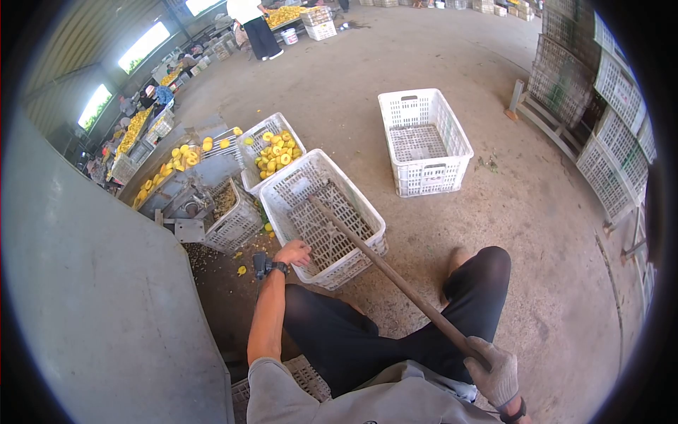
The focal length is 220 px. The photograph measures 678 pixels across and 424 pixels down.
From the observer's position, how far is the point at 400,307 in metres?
0.825

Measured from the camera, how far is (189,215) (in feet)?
2.815

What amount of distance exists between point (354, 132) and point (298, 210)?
25.69 inches

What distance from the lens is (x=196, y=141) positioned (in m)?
1.033

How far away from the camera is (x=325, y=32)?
2.425 meters

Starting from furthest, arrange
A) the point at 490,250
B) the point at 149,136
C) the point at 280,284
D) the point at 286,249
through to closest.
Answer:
the point at 149,136, the point at 286,249, the point at 280,284, the point at 490,250

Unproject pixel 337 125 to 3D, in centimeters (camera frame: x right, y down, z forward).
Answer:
(4.0, -62.3, 144.6)

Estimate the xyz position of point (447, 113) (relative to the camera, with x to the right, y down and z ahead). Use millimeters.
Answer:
(596, -517, 920)

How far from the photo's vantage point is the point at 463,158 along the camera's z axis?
0.777m

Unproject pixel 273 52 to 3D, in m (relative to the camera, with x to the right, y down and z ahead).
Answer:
(-0.886, -2.476, 2.558)

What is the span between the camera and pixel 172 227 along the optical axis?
31.50 inches

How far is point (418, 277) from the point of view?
86.3cm

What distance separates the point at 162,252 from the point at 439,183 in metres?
1.164

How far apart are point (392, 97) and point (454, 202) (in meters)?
0.664

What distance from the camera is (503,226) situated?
0.825m

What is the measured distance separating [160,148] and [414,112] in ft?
5.047

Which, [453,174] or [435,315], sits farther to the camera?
[453,174]

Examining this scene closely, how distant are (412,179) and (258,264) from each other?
737mm

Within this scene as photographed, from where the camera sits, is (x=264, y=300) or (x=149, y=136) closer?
(x=264, y=300)

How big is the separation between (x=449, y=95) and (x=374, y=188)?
3.342 feet

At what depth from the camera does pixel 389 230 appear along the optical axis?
39.77 inches

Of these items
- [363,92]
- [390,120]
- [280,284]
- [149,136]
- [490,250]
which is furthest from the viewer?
[149,136]

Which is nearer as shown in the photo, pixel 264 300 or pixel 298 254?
pixel 264 300
